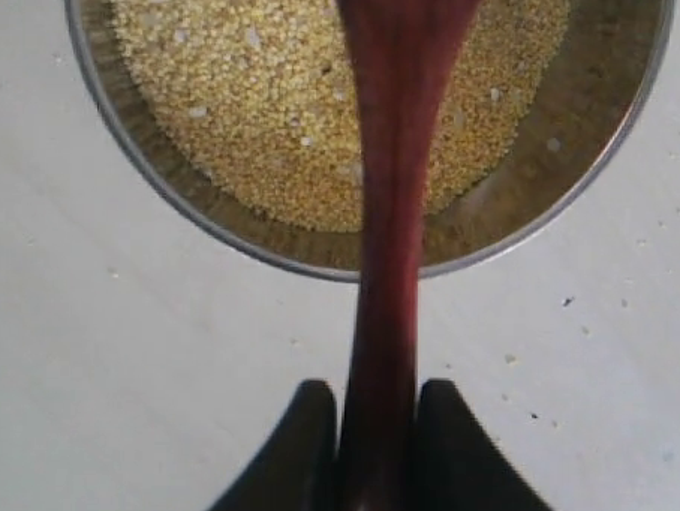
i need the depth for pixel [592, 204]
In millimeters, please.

Pixel [592, 204] sits about 250 mm away.

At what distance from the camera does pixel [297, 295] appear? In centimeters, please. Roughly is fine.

Roughly 25 cm.

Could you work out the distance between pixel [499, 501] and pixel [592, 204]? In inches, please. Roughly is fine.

About 7 in, straight-line.

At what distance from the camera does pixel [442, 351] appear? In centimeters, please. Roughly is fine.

Estimated at 26 cm.

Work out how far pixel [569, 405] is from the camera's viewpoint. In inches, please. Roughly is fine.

About 11 in.

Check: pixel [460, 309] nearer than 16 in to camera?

yep

